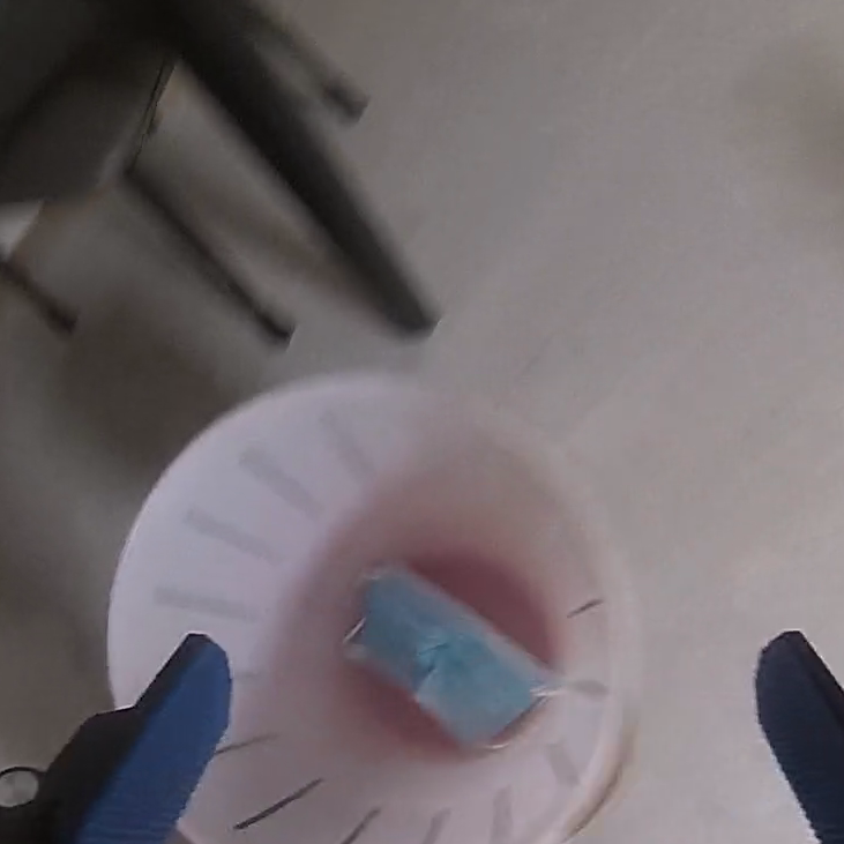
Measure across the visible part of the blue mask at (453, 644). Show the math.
True size ≈ 7.4 cm
Opposite edges: (412, 700), (477, 614)
Apparent size = √((477 − 412)² + (700 − 614)²) = 108 px
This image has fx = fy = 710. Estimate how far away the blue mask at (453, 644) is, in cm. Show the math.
Depth = focal length × true size / apparent size = 710 × 7.4 / 108 = 48.6 cm
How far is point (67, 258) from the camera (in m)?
1.079
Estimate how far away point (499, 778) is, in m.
0.392
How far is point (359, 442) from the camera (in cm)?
38.5
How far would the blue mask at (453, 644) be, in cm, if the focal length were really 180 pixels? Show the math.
Depth = focal length × true size / apparent size = 180 × 7.4 / 108 = 12.3 cm
